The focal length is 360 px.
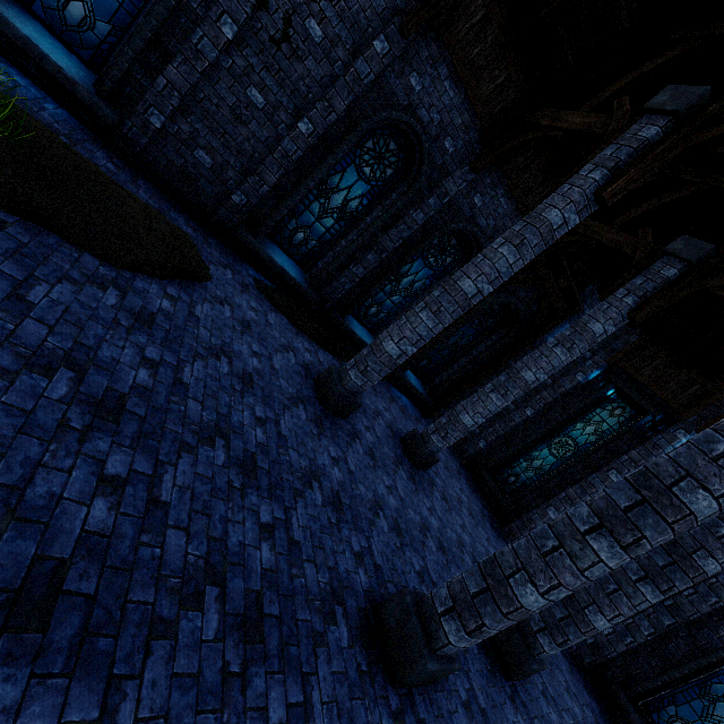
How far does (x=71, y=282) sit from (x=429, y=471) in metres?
8.09

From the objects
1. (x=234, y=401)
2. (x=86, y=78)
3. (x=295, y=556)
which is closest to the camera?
(x=295, y=556)

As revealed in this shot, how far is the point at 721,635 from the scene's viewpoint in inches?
298

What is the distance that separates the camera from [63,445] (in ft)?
8.55

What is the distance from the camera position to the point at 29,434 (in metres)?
2.47

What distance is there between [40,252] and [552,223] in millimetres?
6577

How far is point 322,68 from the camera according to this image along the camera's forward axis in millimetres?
6695

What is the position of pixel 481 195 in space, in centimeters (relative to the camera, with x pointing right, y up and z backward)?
(295, 413, -895)

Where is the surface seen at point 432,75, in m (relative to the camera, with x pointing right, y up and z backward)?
(1.41, 5.70, -7.20)

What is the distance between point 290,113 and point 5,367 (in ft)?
21.7

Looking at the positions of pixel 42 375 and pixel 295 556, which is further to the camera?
pixel 295 556

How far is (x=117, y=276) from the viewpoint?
171 inches

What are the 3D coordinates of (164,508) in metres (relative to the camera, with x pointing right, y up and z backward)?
(-1.58, -1.17, -2.90)

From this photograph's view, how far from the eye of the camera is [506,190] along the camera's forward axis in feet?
29.7

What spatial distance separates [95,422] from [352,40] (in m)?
7.56

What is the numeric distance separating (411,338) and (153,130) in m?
5.99

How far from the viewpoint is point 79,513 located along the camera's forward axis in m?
2.41

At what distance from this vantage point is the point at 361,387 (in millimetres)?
6664

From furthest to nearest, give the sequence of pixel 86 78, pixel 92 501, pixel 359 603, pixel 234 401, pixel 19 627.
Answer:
1. pixel 86 78
2. pixel 234 401
3. pixel 359 603
4. pixel 92 501
5. pixel 19 627

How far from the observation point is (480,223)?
9.41 m

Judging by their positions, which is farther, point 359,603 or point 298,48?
point 298,48

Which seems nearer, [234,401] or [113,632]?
[113,632]

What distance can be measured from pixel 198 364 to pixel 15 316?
5.81ft
